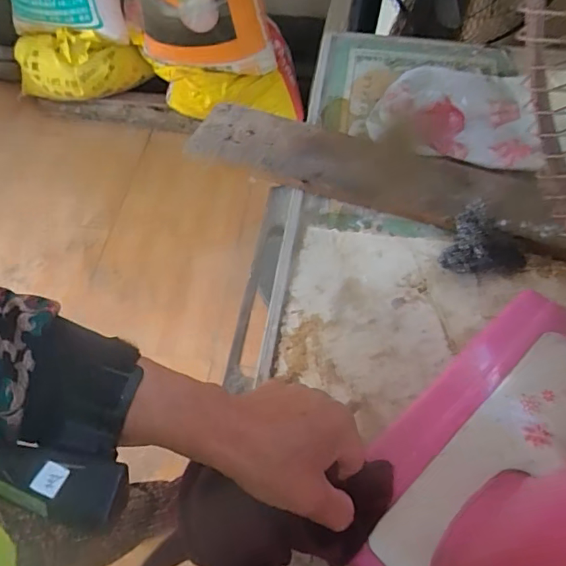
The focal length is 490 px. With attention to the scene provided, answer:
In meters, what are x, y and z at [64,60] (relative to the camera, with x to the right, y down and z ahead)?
(-0.697, -0.710, 1.565)

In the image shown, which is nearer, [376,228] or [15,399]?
[15,399]

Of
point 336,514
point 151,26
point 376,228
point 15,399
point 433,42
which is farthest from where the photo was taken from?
point 151,26

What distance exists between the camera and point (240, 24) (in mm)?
1408

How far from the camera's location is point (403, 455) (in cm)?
35.1

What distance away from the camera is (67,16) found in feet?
4.887

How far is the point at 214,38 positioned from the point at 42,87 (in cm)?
61.8

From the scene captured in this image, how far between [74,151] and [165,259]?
0.535m

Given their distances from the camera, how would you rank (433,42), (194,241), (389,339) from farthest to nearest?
(194,241)
(433,42)
(389,339)

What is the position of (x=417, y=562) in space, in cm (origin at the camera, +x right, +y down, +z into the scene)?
(8.8, 18.3, 32.0)

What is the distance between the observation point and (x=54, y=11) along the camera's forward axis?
1.473 m

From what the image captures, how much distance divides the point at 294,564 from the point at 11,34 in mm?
2079

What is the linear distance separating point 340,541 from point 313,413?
0.083 m

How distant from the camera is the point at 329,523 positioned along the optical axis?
0.298 m

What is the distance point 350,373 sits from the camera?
0.446 meters

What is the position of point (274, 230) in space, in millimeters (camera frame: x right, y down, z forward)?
(-10, -61, 562)

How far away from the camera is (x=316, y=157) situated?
58.0cm

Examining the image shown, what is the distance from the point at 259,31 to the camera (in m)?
1.425

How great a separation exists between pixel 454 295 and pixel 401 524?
23.8cm

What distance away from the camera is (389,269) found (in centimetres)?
50.8

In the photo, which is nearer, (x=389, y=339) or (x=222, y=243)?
(x=389, y=339)

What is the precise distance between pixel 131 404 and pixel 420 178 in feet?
1.354
